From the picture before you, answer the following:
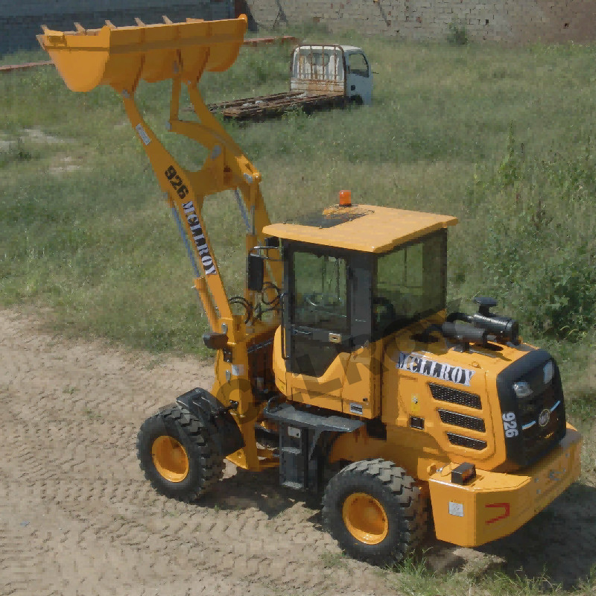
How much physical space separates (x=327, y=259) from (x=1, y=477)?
3460mm

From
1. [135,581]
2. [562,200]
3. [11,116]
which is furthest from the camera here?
[11,116]

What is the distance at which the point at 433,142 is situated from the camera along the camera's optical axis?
15328 millimetres

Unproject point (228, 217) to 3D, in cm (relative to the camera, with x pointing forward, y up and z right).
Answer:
(1275, 120, -103)

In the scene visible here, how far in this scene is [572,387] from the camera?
7.91 m

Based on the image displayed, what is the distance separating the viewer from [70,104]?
20.9m

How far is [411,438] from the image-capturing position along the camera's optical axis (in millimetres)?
5801

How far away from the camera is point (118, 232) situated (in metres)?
12.6

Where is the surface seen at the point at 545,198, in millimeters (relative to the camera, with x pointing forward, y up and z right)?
(11469, 1324, 3298)

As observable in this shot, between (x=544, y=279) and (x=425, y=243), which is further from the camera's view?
(x=544, y=279)

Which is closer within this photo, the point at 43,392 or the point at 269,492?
the point at 269,492

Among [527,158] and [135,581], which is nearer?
[135,581]

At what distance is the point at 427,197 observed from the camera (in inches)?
489

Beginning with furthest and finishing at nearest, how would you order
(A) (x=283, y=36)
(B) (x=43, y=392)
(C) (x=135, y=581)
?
(A) (x=283, y=36)
(B) (x=43, y=392)
(C) (x=135, y=581)

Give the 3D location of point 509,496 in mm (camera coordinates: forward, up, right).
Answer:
(5207, -1200, 1277)

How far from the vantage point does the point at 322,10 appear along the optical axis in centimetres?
3030

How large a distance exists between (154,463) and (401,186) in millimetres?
7419

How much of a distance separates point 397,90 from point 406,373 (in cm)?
1573

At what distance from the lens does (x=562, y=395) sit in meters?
5.95

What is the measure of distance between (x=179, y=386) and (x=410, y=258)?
12.4 feet

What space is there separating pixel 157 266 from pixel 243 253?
3.81ft

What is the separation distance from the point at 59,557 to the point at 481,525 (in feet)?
9.52

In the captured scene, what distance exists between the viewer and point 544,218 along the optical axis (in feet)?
35.0
